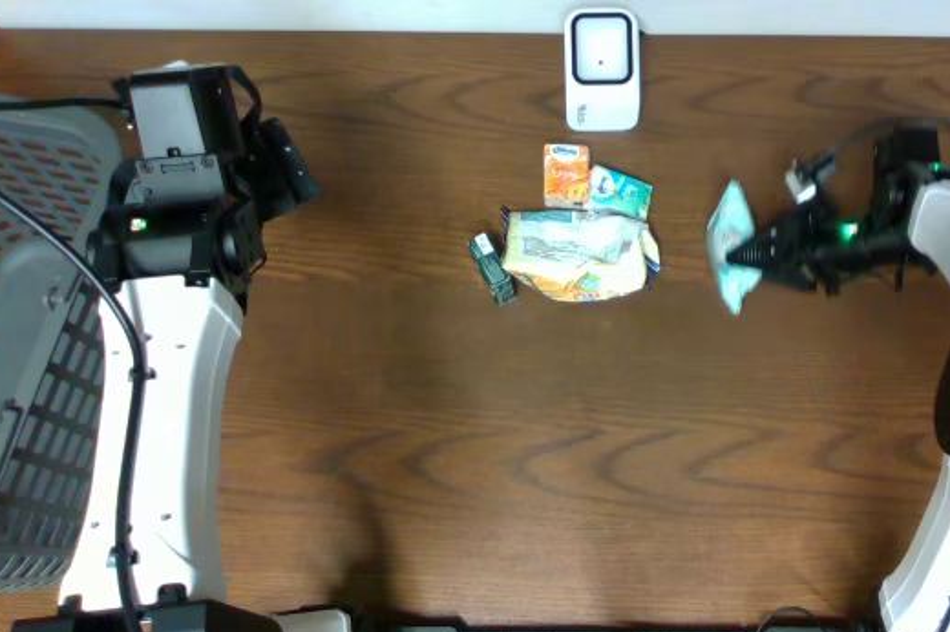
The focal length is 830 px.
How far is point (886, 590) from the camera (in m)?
0.69
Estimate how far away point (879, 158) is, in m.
0.82
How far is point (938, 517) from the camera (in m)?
0.62
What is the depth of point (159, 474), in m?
0.42
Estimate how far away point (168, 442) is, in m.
0.42
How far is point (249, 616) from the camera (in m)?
0.44
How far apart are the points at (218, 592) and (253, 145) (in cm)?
35.3
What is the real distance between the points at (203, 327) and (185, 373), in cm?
2.9
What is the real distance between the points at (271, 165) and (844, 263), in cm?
53.6
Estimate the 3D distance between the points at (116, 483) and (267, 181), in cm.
30.5
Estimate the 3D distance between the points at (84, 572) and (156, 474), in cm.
5.4
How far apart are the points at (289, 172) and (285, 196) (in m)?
0.03
